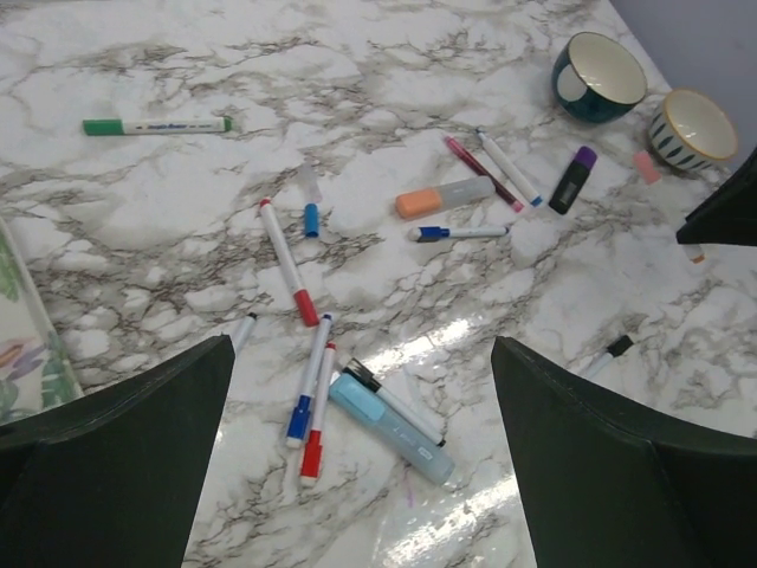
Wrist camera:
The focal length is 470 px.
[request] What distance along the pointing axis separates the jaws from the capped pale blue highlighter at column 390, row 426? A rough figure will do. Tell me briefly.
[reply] Approximately 7 centimeters.
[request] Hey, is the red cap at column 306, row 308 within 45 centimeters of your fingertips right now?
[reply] Yes
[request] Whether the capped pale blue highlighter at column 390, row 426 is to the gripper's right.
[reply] Yes
